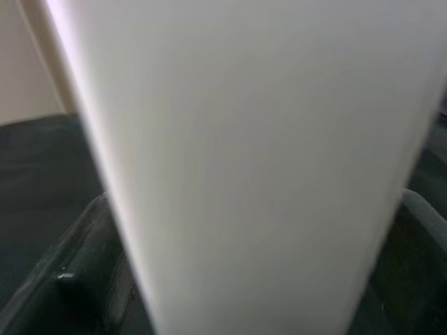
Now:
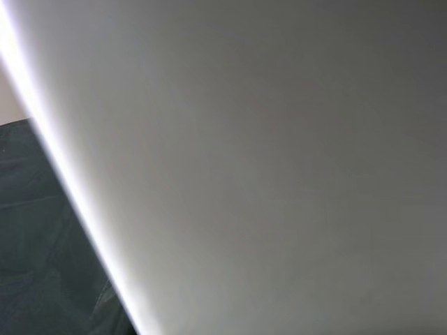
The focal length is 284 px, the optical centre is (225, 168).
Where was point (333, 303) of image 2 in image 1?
out of view
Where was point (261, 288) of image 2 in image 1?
out of view
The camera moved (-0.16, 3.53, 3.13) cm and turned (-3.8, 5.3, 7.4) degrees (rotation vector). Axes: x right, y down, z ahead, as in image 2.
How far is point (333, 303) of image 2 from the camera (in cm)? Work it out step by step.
In image 1: out of view, so can't triangulate
Depth by eye ≈ 9.9 cm
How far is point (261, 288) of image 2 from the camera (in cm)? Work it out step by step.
In image 1: out of view, so can't triangulate
Depth by eye ≈ 10.1 cm
